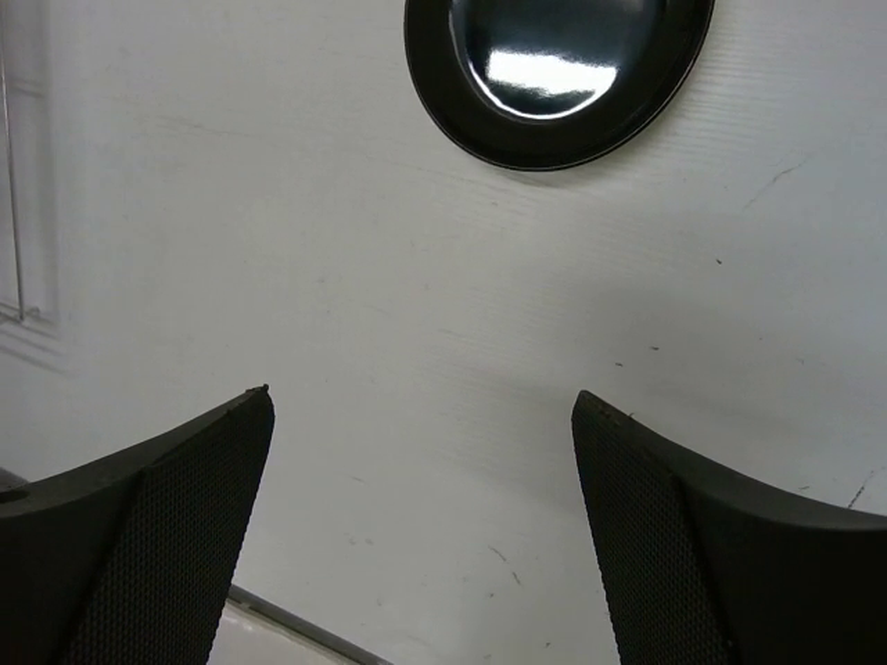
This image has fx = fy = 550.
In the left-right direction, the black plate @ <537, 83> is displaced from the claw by 5.3 cm to the right.
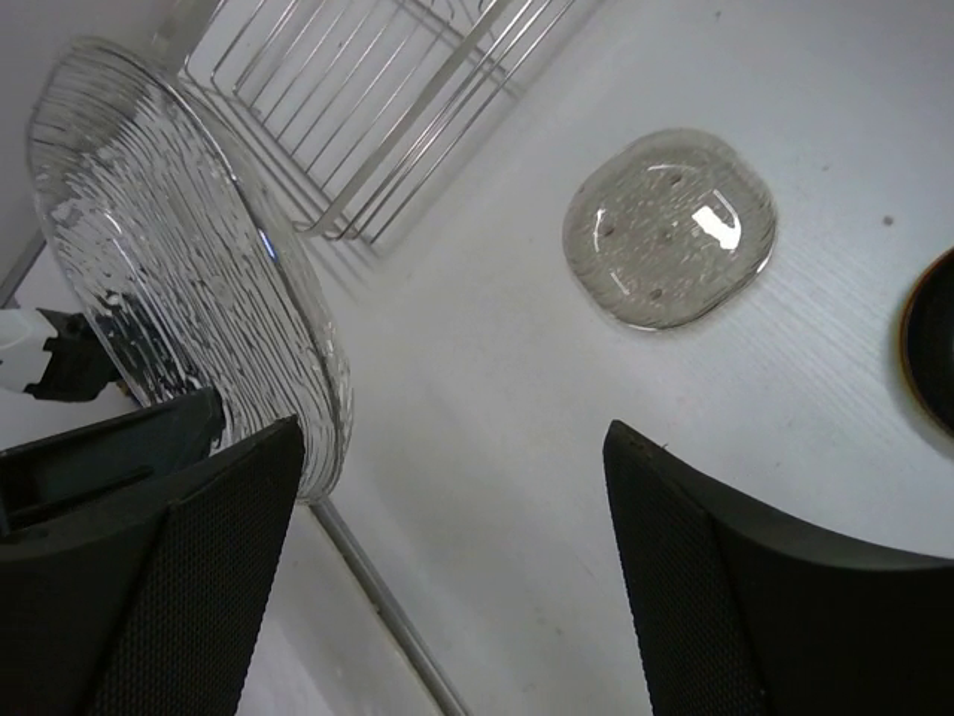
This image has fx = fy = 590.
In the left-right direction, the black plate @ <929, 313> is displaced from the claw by 28.3 cm to the right.
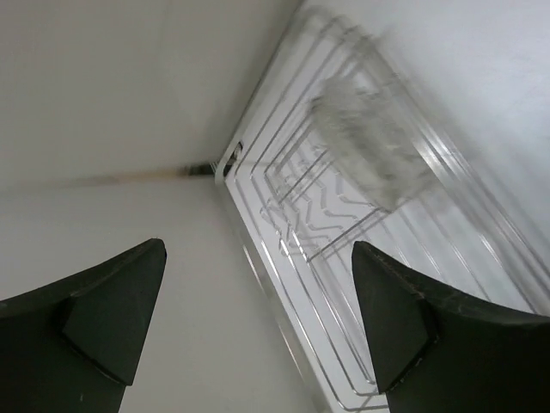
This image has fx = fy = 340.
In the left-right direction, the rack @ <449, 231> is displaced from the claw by 20.4 cm to the right.
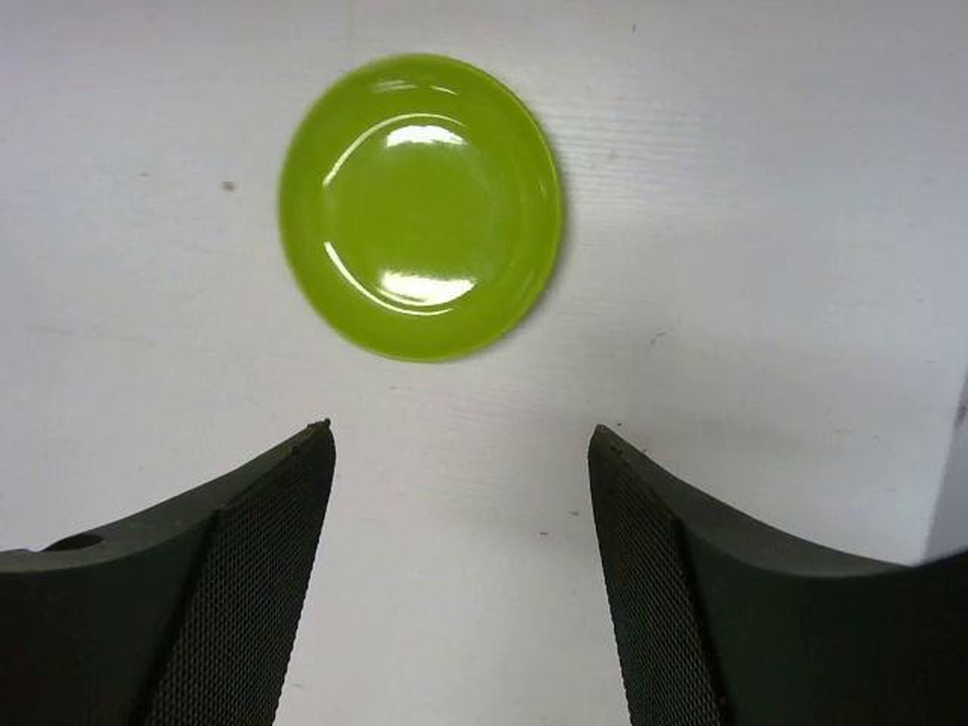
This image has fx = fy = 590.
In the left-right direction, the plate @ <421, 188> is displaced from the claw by 2.8 cm to the left.
